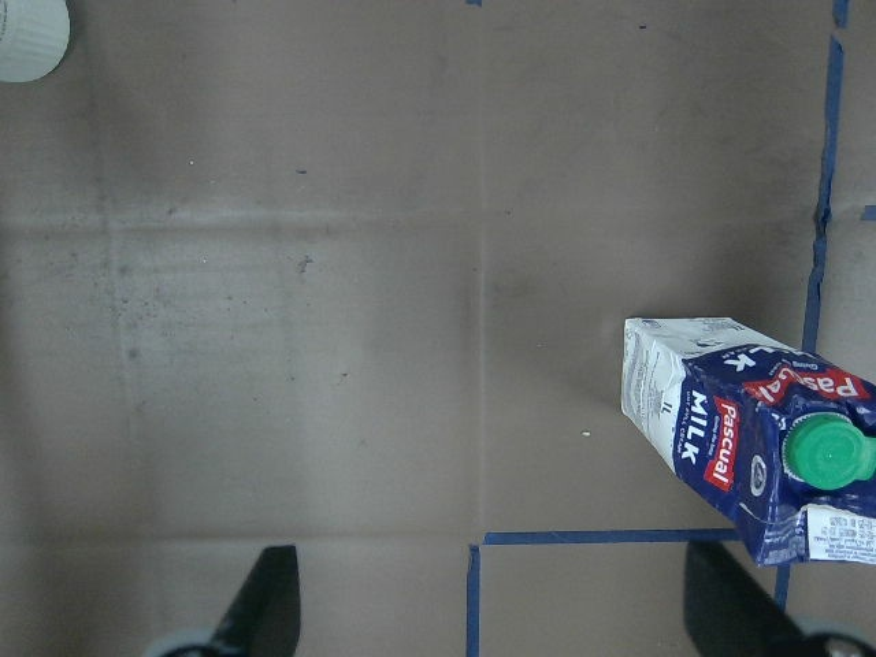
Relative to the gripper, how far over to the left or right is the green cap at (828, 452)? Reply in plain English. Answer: The left-right offset of the green cap at (828, 452) with respect to the end effector is 148 mm right.
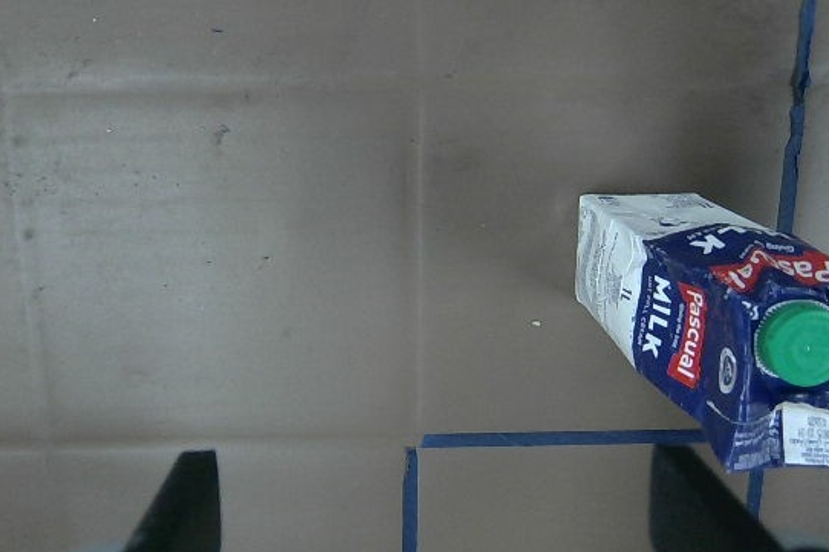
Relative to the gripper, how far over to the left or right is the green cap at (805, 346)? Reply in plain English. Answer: The left-right offset of the green cap at (805, 346) with respect to the end effector is 146 mm right.
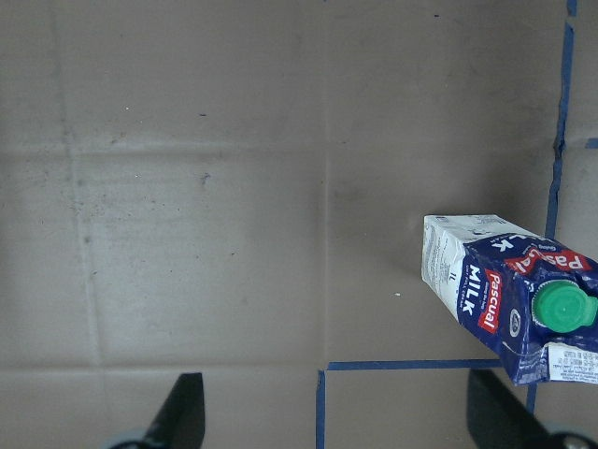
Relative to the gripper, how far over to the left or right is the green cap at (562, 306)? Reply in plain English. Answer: The left-right offset of the green cap at (562, 306) with respect to the end effector is 145 mm right.
